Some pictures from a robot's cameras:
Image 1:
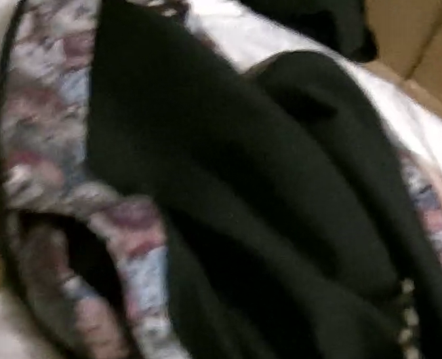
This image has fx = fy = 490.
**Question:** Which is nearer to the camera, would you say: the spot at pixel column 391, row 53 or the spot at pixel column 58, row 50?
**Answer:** The spot at pixel column 58, row 50 is the nearer one.

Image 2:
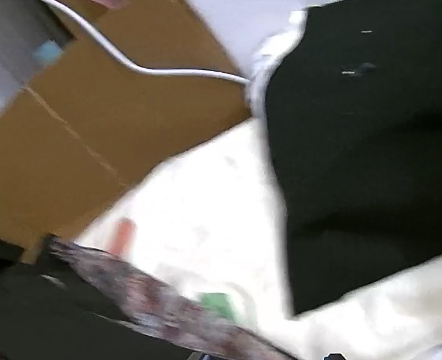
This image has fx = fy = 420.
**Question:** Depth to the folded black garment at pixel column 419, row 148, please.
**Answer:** 25.0 centimeters or so.

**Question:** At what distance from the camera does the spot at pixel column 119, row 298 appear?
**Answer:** Looks like 37.9 centimeters.

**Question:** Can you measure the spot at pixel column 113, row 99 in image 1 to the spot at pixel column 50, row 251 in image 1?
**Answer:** Around 10.7 centimeters, point to point.

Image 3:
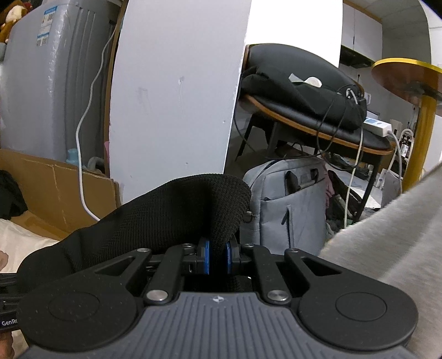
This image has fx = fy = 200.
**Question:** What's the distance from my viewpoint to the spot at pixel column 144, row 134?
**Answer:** Maybe 34.6 centimeters.

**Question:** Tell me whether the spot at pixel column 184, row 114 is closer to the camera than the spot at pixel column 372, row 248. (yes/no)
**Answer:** No.

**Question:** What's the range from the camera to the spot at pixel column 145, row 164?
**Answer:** It's roughly 36.7 centimeters from the lens.

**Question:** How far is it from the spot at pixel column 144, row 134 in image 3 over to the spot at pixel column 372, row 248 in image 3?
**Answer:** Approximately 36.2 centimeters.

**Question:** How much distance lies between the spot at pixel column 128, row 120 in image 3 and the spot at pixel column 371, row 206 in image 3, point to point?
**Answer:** Close to 133.4 centimeters.

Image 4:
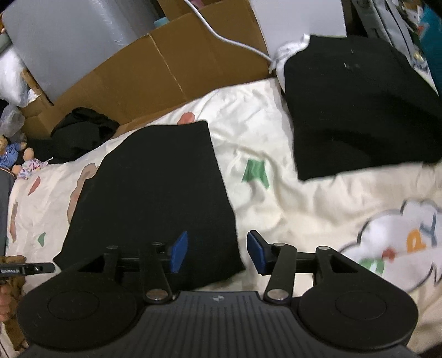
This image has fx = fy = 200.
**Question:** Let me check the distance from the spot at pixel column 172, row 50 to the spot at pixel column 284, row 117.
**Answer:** Just about 29.6 centimeters.

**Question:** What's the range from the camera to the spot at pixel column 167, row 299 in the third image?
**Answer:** Roughly 5.3 centimeters.

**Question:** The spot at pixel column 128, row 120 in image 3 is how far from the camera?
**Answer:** I'd estimate 33.7 centimeters.

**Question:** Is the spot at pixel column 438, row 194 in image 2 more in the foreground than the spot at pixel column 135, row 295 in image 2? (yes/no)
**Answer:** Yes.

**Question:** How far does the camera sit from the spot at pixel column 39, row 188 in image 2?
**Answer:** 62.3 centimeters or so.

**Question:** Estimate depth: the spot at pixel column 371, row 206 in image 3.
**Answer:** 103.8 centimeters from the camera.

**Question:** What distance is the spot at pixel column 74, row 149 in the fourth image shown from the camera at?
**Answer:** 50.8 centimeters from the camera.

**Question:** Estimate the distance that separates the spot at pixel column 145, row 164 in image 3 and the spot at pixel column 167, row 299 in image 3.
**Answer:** I get 34.5 centimeters.

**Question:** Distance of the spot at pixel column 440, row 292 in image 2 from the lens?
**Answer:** I'd say 22.4 centimeters.

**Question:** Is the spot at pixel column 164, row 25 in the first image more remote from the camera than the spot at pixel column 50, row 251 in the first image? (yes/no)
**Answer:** Yes.

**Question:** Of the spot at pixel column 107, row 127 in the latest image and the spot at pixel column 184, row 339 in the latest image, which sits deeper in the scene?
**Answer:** The spot at pixel column 107, row 127 in the latest image is deeper.

